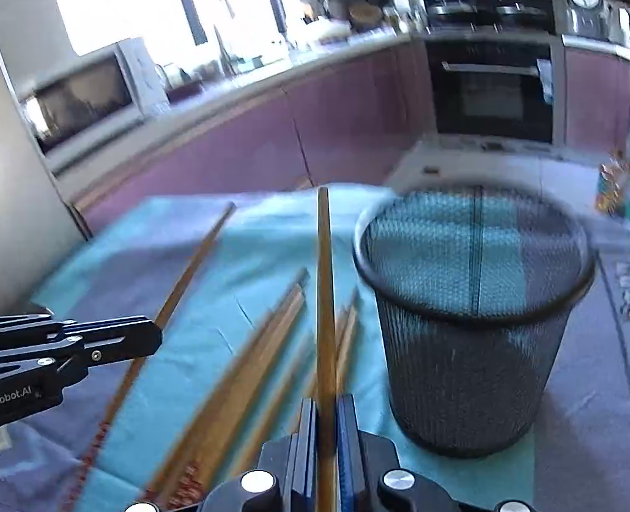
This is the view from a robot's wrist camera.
What's the difference between how far the surface at (429, 63) is and how far the surface at (117, 232) is from the camera in metres? Reply in plain English.
The depth of the surface at (429, 63) minus the depth of the surface at (117, 232) comes out to 1.49 metres.
What's the difference between how far the surface at (430, 155) is and how far the surface at (350, 96) is from the camera in metres? Reply in plain English.
The depth of the surface at (430, 155) minus the depth of the surface at (350, 96) comes out to 0.77 metres.
What's the difference between how far the surface at (384, 119) is and how far the surface at (501, 208) is from the camera in metres? Reply in plain English.
The depth of the surface at (384, 119) minus the depth of the surface at (501, 208) comes out to 1.62 metres.
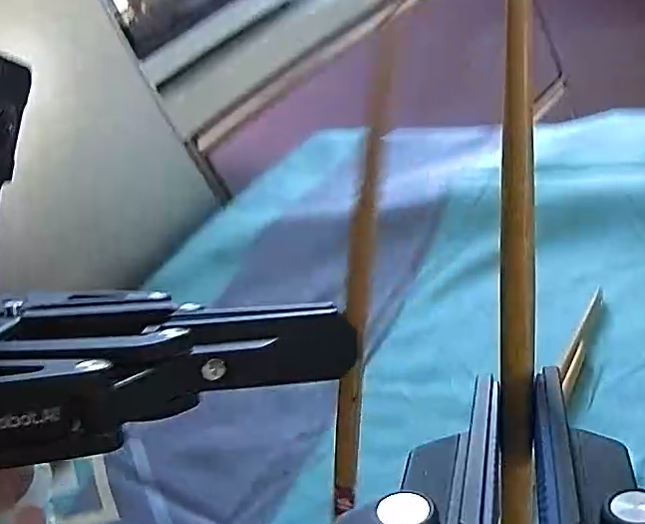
What's the difference between how far the surface at (612, 78) is and how far the surface at (466, 314) is from the camera in metres? Reply in plain English.
The depth of the surface at (612, 78) minus the depth of the surface at (466, 314) comes out to 0.96 metres.
What's the difference between how far the surface at (163, 20) is and how far the surface at (315, 440) is from the camera in metres? Reply in plain English.
The depth of the surface at (163, 20) minus the depth of the surface at (315, 440) comes out to 0.56 metres.
What's the difference between how far the surface at (163, 12) is and how far the surface at (442, 479) is from the camera in metres? Reply in plain English.
The depth of the surface at (163, 12) minus the depth of the surface at (442, 479) comes out to 0.76 metres.
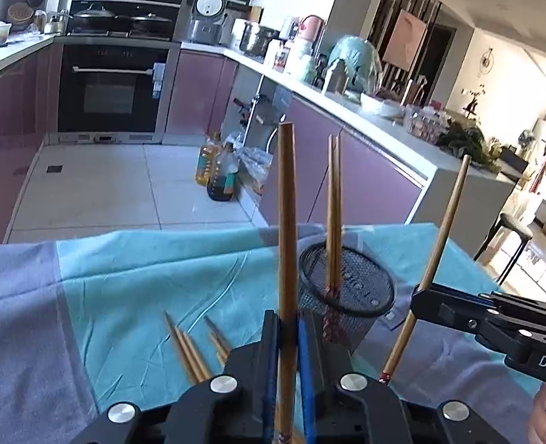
What's the difference between how far the surface at (462, 47) is and how far the surface at (413, 338) is from the camera in metres? Reply in plain English.
The depth of the surface at (462, 47) minus the depth of the surface at (413, 338) comes out to 3.18 metres.
What's the difference between how far the surface at (387, 76) is and how far the surface at (477, 155) is from the camera in metres? Reply in plain English.
The depth of the surface at (387, 76) minus the depth of the surface at (477, 155) comes out to 2.39 metres.
What's the difference between how far the surface at (211, 54) is and how far the surface at (373, 163) is from the camera in metres? Reply in plain English.
The depth of the surface at (211, 54) minus the depth of the surface at (373, 163) comes out to 1.10 metres.
